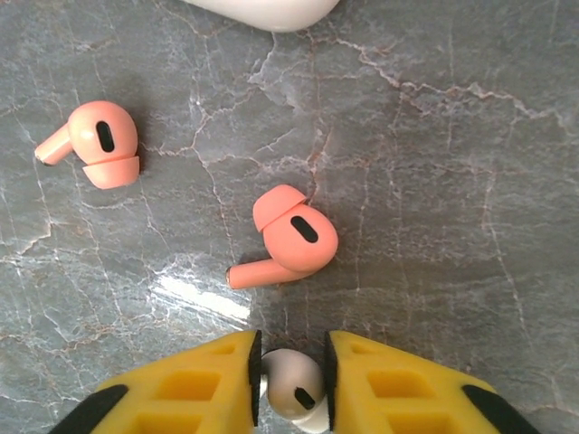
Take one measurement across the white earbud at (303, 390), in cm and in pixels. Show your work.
Physical size ≈ 1.4 cm
Edges: (267, 394), (323, 388)
Apparent size = √((323 − 267)² + (394 − 388)²) = 56 px
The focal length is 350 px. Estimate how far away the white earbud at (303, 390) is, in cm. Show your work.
Distance = focal length × physical size ÷ apparent size = 350 × 1.4 ÷ 56 = 8.7 cm
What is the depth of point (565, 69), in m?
0.067
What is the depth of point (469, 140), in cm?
7.4
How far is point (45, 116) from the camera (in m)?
0.102
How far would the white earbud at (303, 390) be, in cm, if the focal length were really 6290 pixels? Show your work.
Distance = focal length × physical size ÷ apparent size = 6290 × 1.4 ÷ 56 = 157.2 cm
